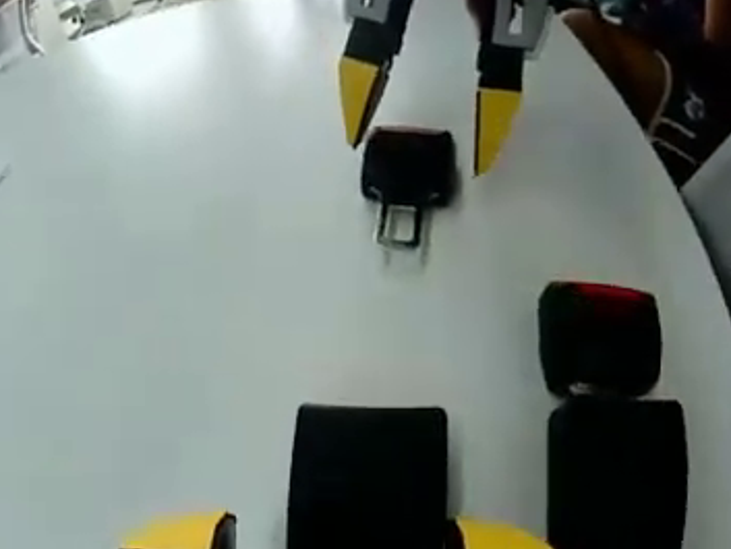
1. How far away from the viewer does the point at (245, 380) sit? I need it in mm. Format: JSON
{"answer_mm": 168}
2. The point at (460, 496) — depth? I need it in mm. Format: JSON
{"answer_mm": 139}
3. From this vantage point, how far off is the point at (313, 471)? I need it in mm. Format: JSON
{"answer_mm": 123}
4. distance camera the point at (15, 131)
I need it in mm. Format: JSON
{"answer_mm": 338}
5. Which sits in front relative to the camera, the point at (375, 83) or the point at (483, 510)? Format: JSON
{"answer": "point at (483, 510)"}
